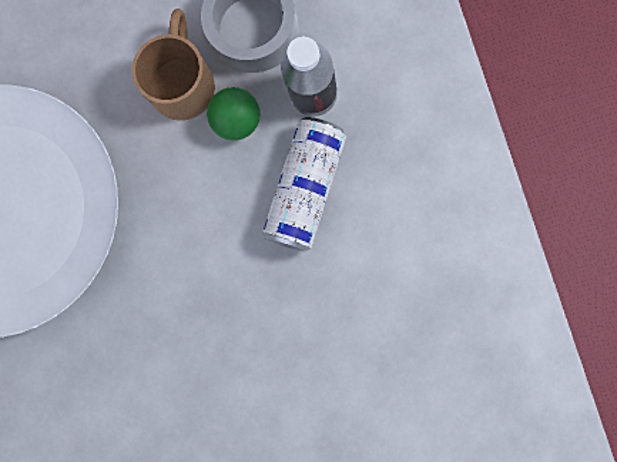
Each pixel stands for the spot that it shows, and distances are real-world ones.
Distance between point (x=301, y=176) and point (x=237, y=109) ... 9.7cm
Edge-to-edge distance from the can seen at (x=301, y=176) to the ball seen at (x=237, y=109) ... 4.1cm
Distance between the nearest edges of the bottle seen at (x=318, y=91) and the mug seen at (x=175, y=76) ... 8.3cm
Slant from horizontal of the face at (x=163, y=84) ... 0 deg
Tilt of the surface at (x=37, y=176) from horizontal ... 0 deg
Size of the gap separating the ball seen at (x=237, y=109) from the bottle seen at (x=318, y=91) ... 3.4cm
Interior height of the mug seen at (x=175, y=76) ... 7.1cm
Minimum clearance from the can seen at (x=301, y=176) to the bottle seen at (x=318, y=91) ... 1.0cm
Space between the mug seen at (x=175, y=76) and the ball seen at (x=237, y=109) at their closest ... 0.8cm
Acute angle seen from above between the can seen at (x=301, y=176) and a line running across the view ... 72 deg
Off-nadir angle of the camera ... 8 deg
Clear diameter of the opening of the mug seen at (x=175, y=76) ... 6.6cm
